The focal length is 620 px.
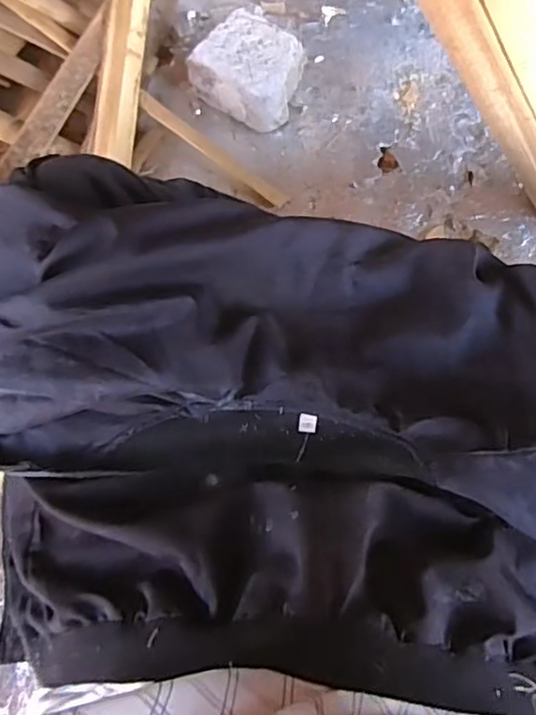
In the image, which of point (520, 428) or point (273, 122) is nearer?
point (520, 428)

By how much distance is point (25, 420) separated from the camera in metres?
0.481

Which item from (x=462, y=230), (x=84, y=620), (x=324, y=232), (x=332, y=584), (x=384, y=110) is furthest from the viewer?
(x=384, y=110)

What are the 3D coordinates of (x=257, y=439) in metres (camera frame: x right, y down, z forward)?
(-0.005, 0.060, 0.481)

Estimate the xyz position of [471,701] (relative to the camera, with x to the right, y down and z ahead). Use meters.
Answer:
(0.134, 0.220, 0.417)

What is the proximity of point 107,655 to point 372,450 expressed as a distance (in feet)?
0.709

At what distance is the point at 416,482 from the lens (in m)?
0.449

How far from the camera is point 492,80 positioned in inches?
19.38

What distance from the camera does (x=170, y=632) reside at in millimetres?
422

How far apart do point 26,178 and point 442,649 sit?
0.471 meters

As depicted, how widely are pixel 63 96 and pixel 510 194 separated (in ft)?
1.864

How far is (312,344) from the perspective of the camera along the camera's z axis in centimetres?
50.7

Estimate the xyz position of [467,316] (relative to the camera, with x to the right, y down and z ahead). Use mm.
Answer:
(168, -35, 501)

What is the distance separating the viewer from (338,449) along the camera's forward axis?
0.469 metres

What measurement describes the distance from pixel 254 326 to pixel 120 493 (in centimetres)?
15.7

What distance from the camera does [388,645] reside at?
0.409 m

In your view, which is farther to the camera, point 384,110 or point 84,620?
point 384,110

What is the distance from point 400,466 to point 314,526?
0.254ft

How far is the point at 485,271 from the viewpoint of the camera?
0.503m

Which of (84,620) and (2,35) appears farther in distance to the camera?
(2,35)

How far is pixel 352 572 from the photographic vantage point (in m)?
0.419

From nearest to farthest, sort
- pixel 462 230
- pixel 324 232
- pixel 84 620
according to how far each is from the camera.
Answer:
pixel 84 620
pixel 324 232
pixel 462 230

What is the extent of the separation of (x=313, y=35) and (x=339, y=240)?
0.507m
